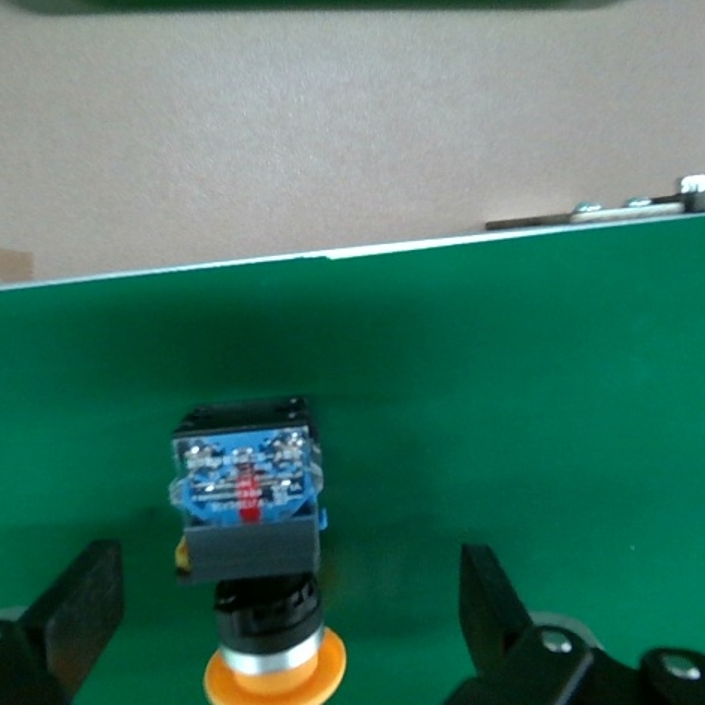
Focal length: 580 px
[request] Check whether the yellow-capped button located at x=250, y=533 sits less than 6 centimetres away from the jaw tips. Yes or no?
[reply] Yes
